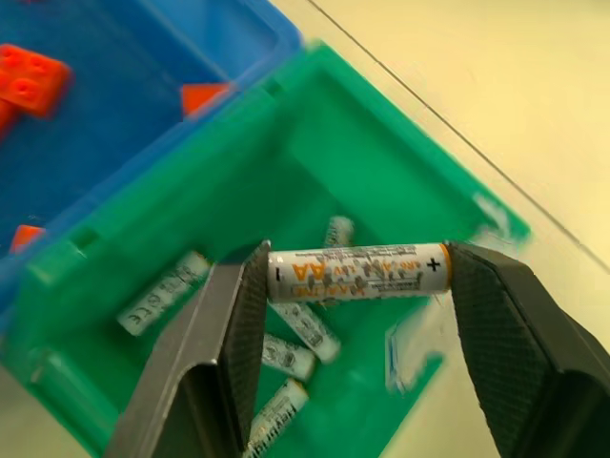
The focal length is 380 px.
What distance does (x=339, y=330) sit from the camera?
0.205 metres

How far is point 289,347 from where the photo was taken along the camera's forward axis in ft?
0.646

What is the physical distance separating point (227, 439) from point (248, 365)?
13mm

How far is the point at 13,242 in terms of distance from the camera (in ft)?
0.593

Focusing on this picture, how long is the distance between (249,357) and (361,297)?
0.036 meters

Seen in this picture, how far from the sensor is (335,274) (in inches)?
3.77

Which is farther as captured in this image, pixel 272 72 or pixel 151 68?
pixel 151 68

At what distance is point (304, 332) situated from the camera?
19.8 cm

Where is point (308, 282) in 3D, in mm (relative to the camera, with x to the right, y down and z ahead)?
(2, 14, 96)

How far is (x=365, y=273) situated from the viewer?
0.314 ft

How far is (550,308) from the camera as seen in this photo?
6.5cm

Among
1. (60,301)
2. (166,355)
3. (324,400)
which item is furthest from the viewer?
(324,400)

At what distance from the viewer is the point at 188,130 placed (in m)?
0.144

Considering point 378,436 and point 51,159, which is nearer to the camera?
point 378,436

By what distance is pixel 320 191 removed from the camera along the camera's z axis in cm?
22.6

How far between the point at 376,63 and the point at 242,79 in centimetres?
11.7

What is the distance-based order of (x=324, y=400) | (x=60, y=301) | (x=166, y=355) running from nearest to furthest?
1. (x=166, y=355)
2. (x=60, y=301)
3. (x=324, y=400)

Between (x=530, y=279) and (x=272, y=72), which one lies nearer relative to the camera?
(x=530, y=279)

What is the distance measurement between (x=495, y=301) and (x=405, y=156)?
0.346 feet

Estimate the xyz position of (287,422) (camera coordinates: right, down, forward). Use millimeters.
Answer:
(-6, 96, 186)

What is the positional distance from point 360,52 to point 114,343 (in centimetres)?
24.1

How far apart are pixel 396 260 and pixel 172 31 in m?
0.215

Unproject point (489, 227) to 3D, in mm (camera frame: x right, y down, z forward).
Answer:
(79, -1, 155)
